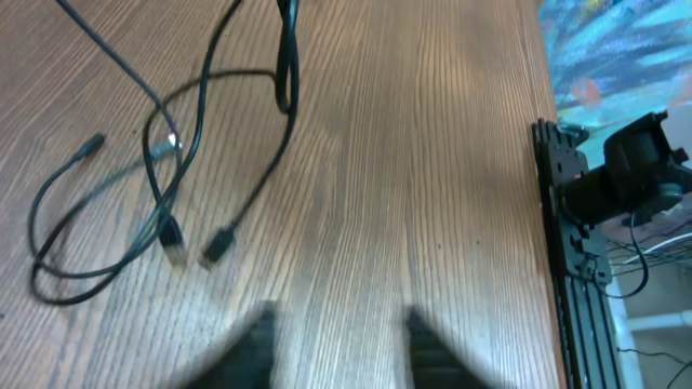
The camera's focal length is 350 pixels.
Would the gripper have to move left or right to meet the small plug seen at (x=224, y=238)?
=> Pretty sure it's left.
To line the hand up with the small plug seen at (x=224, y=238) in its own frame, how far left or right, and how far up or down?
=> It's 4.6 inches to the left and 4.5 inches down.
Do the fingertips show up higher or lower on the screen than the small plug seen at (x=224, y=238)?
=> In the photo, the fingertips appear lower than the small plug seen at (x=224, y=238).
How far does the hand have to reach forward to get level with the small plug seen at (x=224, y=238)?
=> Estimated 8.4 inches.
